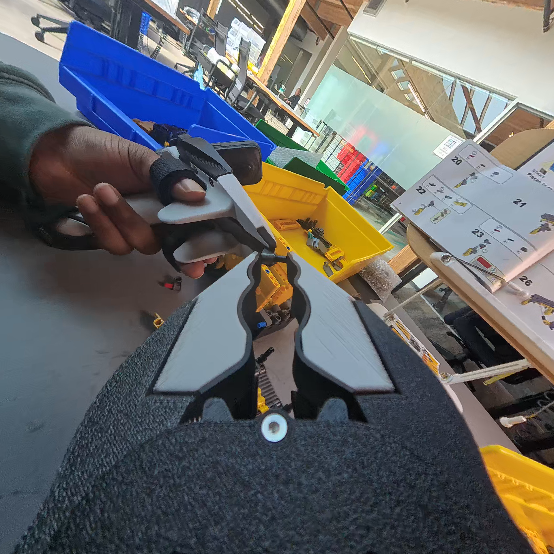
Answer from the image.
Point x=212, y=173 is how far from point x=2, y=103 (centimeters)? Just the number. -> 15.7
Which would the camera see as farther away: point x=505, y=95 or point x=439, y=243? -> point x=505, y=95
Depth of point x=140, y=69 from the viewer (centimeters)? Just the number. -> 39.1
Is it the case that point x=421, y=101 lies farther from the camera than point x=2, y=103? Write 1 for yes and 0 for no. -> 1
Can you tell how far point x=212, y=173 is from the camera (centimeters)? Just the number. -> 16.3
